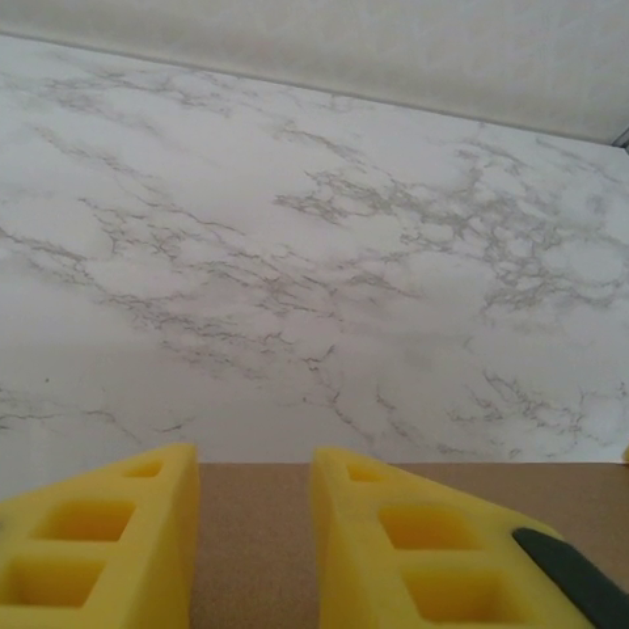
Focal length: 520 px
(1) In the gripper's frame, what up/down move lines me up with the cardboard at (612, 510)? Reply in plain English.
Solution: It's 54mm down.
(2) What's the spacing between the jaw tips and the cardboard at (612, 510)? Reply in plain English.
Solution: Around 125mm to the cardboard at (612, 510).
